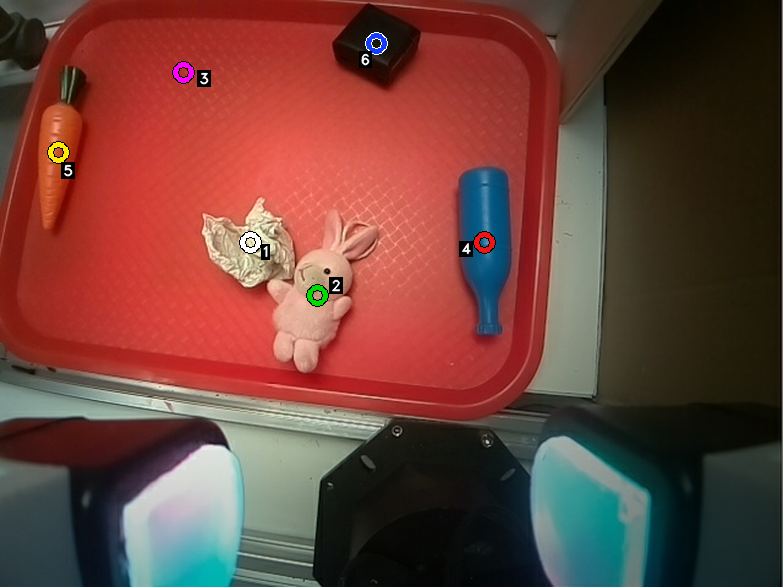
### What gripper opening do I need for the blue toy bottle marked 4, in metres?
approximately 0.032m

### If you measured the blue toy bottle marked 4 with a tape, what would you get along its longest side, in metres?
approximately 0.110m

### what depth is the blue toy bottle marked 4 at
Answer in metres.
approximately 0.257m

